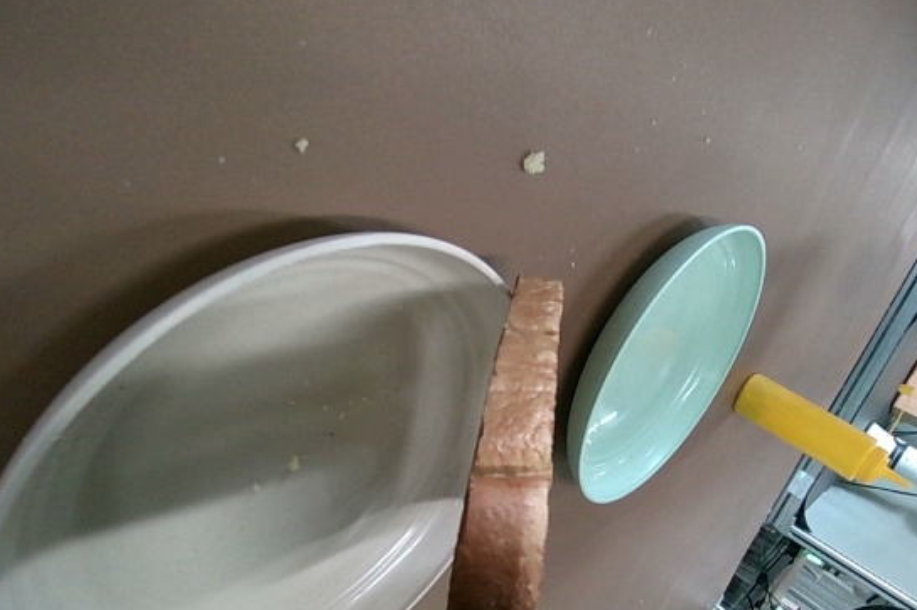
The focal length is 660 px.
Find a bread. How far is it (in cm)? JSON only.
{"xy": [496, 577], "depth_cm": 12.7}
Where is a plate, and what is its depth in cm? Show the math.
Location: (668, 346)
Edges: (583, 490), (739, 226)
Apparent span = √((739 − 583)² + (490 − 226)²) = 307 px
Actual span ≈ 19.0 cm
Distance from the camera = focal length × actual span / apparent span = 660 × 19.0 / 307 = 40.8 cm
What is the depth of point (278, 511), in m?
0.234
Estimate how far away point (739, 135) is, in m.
0.379
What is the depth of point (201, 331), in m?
0.174
